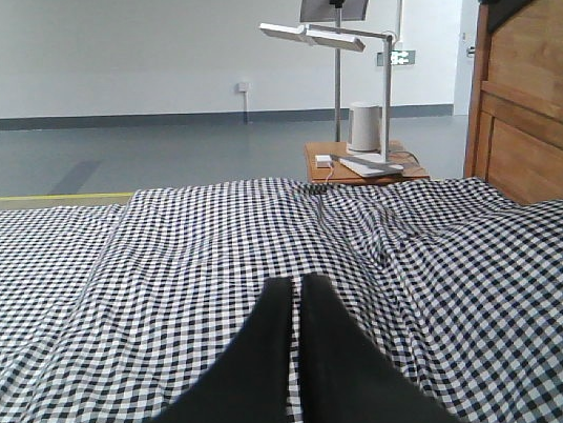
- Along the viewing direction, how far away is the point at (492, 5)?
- The point at (492, 5) has a depth from the camera of 1326 mm.
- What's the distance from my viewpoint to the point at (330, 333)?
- The depth of the point at (330, 333) is 90 mm.
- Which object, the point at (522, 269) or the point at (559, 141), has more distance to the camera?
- Measured from the camera, the farther of the point at (522, 269) and the point at (559, 141) is the point at (559, 141).
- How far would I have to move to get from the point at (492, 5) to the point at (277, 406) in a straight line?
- From the point at (492, 5) to the point at (277, 406) it is 1480 mm.
